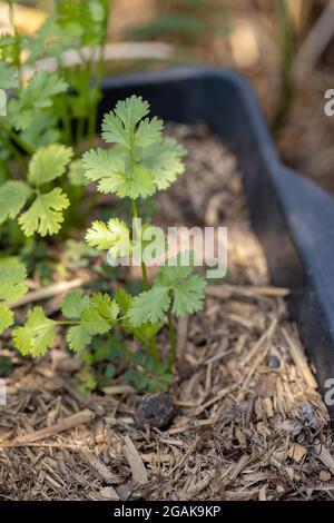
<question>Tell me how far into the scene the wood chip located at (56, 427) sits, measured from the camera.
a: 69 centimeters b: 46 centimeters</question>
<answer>b</answer>
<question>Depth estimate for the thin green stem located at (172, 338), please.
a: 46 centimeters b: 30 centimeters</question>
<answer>a</answer>
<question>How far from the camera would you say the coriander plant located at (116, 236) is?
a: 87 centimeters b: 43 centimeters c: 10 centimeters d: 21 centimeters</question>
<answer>b</answer>
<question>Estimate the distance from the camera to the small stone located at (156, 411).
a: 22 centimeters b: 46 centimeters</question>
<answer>b</answer>
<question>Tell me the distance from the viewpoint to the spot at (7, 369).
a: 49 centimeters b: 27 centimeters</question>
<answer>a</answer>
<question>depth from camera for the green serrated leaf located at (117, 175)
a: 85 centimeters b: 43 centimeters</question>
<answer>b</answer>
